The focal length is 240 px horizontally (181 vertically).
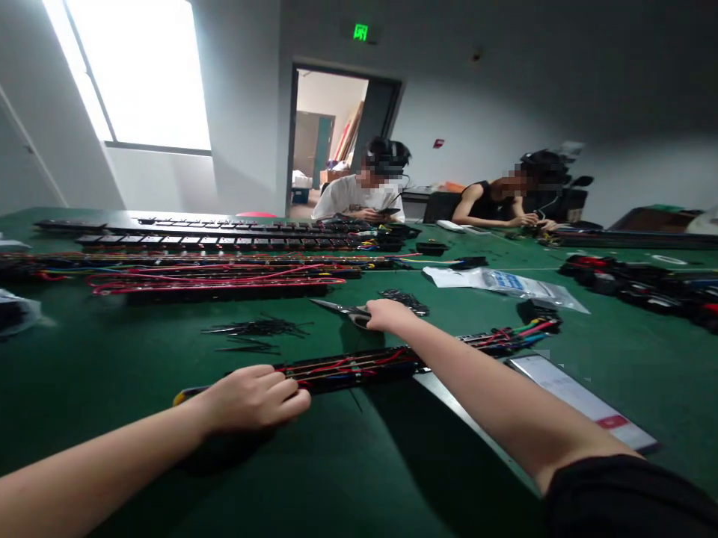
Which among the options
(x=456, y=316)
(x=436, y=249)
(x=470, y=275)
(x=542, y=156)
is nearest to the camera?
(x=456, y=316)

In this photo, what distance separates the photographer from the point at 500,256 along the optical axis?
1.047 m

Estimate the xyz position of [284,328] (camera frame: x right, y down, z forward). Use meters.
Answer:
(-0.144, 0.151, 0.441)

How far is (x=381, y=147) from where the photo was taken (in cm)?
111.5

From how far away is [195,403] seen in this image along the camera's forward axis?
0.216 m

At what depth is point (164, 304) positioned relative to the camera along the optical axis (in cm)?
43.2

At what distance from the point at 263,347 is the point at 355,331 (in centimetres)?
17.3

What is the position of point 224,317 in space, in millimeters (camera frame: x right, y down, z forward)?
(-268, 130, 440)

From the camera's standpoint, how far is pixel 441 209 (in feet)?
6.618

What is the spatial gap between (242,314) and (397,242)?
0.679 meters

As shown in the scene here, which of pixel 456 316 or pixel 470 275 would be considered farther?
pixel 470 275

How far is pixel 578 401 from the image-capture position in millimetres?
396

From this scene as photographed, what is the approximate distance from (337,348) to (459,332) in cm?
27.4

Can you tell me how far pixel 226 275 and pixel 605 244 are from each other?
207.3 centimetres

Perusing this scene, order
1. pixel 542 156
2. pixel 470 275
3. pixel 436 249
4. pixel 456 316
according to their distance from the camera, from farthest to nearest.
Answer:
pixel 542 156 > pixel 436 249 > pixel 470 275 > pixel 456 316

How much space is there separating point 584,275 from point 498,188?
1.026 m

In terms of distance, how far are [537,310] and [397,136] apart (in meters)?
3.338

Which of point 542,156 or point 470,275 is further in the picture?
point 542,156

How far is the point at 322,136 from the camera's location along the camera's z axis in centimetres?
638.7

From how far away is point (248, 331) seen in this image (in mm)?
415

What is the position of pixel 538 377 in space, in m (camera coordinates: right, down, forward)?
(0.282, 0.232, 0.439)

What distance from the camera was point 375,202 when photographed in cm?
144.4
